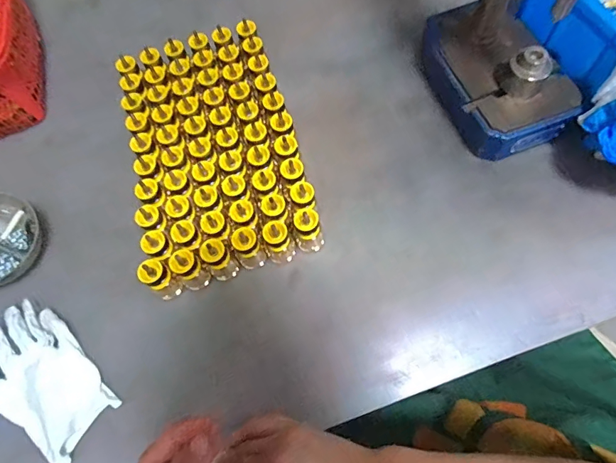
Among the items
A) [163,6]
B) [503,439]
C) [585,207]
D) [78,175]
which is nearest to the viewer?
[503,439]

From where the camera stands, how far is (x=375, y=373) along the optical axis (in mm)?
391

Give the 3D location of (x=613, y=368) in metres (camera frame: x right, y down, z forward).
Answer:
(0.321, 0.144, 0.424)

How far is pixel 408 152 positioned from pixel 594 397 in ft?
1.05

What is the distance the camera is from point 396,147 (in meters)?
0.49

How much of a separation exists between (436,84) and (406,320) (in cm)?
30.1

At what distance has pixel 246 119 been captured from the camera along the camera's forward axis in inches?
18.46

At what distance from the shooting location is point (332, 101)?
20.66 inches

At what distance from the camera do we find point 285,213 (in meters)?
0.43

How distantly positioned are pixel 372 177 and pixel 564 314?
24.7cm

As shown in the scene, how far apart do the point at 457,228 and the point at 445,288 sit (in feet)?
0.23

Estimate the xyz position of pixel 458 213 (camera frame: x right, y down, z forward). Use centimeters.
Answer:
(16.8, -2.1, 44.8)

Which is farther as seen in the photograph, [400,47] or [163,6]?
[163,6]

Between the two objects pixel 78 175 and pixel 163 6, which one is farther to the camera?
pixel 163 6

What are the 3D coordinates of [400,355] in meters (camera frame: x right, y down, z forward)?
(0.091, 0.122, 0.396)

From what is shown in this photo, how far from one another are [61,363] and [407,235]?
1.279 ft

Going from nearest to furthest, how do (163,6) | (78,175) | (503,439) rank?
(503,439) < (78,175) < (163,6)

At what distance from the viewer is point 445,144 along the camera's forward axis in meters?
0.49

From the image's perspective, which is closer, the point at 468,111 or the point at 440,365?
the point at 440,365

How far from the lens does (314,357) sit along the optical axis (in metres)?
0.41

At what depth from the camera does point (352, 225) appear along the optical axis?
0.45 m

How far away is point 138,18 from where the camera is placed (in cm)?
60.1

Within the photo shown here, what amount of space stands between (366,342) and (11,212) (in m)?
0.43
